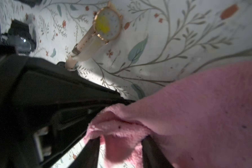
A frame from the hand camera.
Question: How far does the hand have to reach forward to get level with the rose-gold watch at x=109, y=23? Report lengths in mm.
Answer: 61mm.

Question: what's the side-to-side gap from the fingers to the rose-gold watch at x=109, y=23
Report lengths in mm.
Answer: 15mm to the left.

